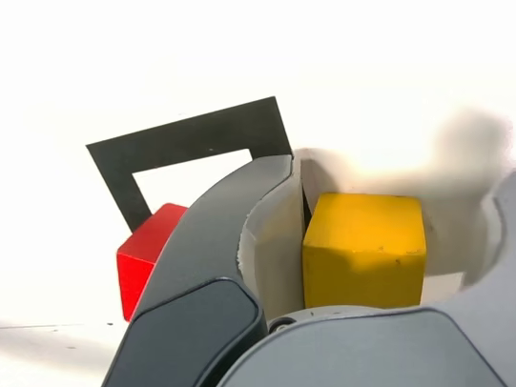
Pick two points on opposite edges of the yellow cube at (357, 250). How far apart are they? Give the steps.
Physical size ≈ 4.0 cm
Edges: (302, 250), (425, 250)
Apparent size = 425 − 302 = 123 px
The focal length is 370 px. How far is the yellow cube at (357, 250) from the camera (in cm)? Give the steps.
Depth = focal length × physical size / apparent size = 370 × 4.0 / 123 = 12.0 cm
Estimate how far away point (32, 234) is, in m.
0.212
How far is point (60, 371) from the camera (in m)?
0.276
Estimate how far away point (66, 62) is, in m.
0.157
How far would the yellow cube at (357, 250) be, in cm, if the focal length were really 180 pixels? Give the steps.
Depth = focal length × physical size / apparent size = 180 × 4.0 / 123 = 5.9 cm
